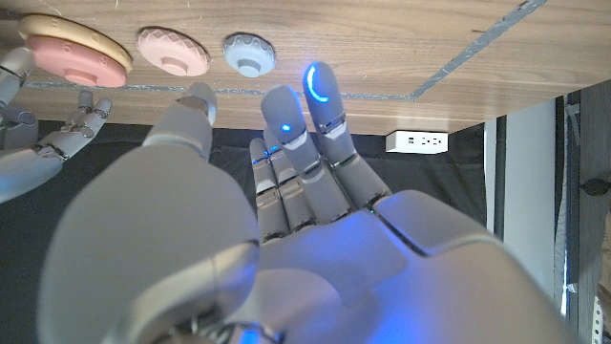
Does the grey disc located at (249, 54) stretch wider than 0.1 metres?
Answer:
nope
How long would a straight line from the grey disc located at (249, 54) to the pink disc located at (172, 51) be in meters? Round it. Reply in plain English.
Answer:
Looks like 0.09 metres.
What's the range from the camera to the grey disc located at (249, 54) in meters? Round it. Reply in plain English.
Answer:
Its depth is about 0.24 metres.
